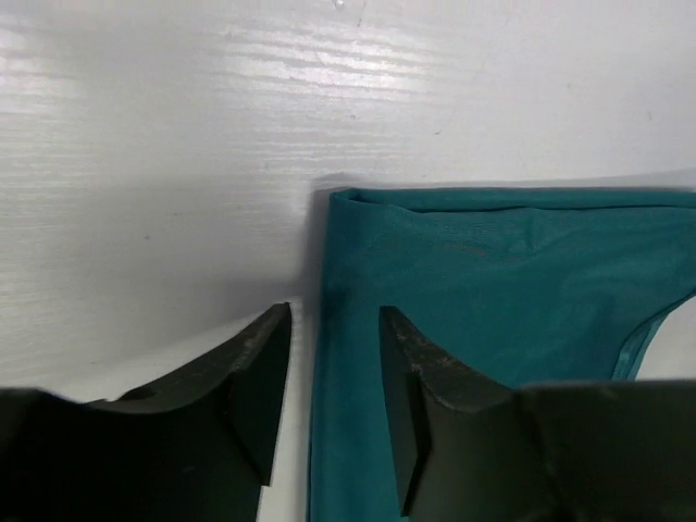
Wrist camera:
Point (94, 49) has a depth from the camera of 10.8 cm.
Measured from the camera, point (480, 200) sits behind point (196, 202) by 4.6 cm.
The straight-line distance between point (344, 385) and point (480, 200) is 9.8 cm.
